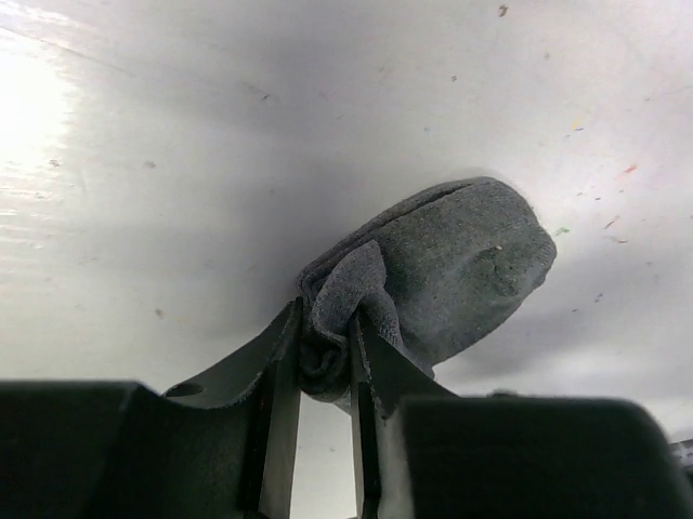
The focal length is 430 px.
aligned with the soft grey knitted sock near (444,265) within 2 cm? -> No
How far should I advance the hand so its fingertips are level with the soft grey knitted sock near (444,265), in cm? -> Around 1.7 cm
